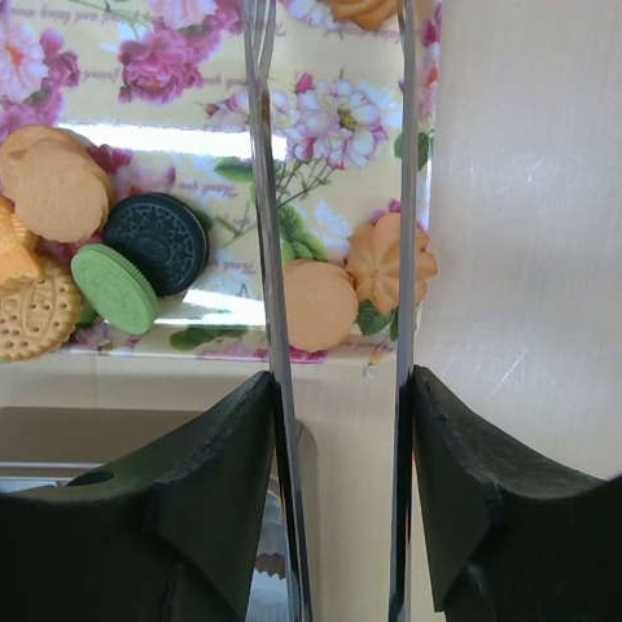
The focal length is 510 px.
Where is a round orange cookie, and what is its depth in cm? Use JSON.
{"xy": [323, 305], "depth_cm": 22.6}
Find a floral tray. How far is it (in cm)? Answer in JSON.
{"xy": [141, 77], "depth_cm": 21.6}
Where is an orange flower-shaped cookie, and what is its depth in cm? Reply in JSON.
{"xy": [375, 242], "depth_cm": 21.9}
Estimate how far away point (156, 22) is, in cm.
21.0
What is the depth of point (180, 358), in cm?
24.0
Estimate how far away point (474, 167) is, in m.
0.226
